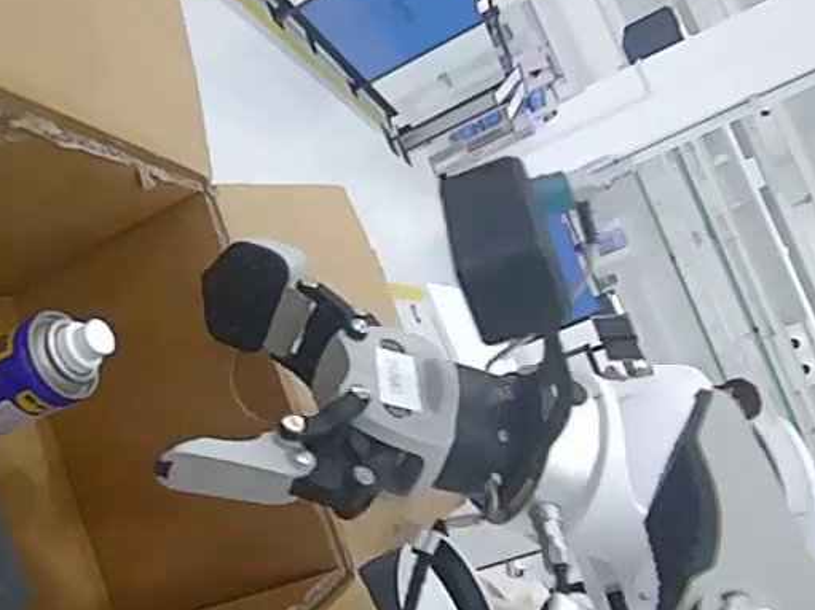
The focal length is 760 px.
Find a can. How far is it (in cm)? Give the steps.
Position in the image: (23, 370)
Edge pixels: (13, 330), (54, 413)
Apparent size = √((54 − 13)² + (413 − 330)²) = 93 px
True size ≈ 4.2 cm
Distance = focal length × true size / apparent size = 760 × 4.2 / 93 = 34.3 cm
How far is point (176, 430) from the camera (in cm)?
43.9
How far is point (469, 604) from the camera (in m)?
2.159
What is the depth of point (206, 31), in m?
3.082
